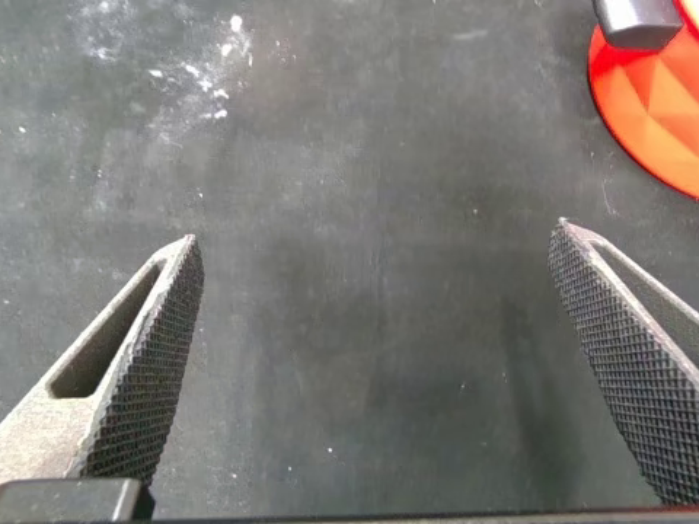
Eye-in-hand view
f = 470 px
Which is nearer to us in this shot, point (29,25) or point (520,409)?
A: point (520,409) B: point (29,25)
A
Which of point (58,86) and point (647,357) is at the greater distance from the camera?
A: point (58,86) B: point (647,357)
A
How far is point (409,176) from where the picture was taken?
A: 20.7 centimeters B: 4.4 centimeters C: 12.3 centimeters D: 7.3 centimeters
A
Would you say point (338,323) lies more than 9.8 centimeters from where the camera is?
A: No B: Yes
B
How far does point (663,76) lie from the point of view of this shot?
A: 19.0 centimeters B: 39.9 centimeters
A
What's the spatial distance between point (338,323) and point (647,357)?
A: 24.9 centimeters B: 118.5 centimeters C: 54.3 centimeters D: 11.4 centimeters
D
what is distance between point (29,25) and point (663,76)
A: 28.1 centimeters B: 61.8 centimeters C: 135.9 centimeters D: 298.9 centimeters
A
